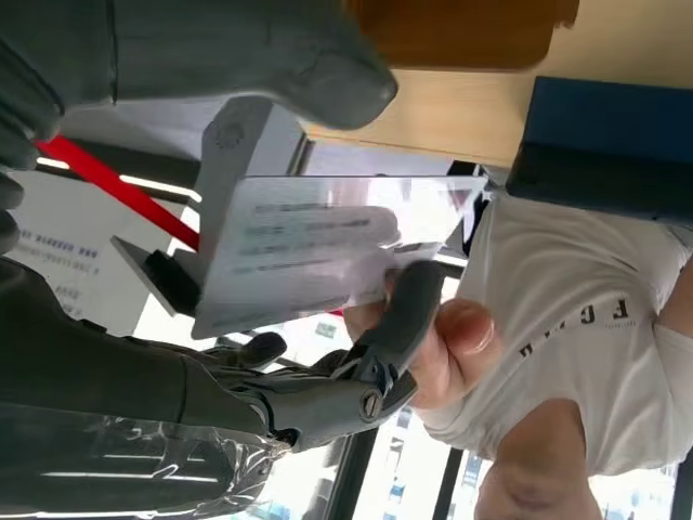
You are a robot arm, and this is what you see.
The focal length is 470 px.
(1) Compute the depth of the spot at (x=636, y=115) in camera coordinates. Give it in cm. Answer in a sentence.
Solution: Looking through the camera, the spot at (x=636, y=115) is about 40.3 cm away.
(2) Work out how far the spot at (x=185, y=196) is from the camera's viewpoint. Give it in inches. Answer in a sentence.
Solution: Along the camera's viewing axis, the spot at (x=185, y=196) is 113.2 in out.
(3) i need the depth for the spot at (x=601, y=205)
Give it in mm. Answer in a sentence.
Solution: In this image, the depth of the spot at (x=601, y=205) is roughly 361 mm.
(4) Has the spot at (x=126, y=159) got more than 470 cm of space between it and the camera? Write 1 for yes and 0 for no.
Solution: 0
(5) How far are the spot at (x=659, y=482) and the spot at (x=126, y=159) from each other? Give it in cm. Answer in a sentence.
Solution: Taking depth into account, the spot at (x=659, y=482) and the spot at (x=126, y=159) are 348.3 cm apart.
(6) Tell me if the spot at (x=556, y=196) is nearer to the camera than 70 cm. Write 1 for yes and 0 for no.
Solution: 1
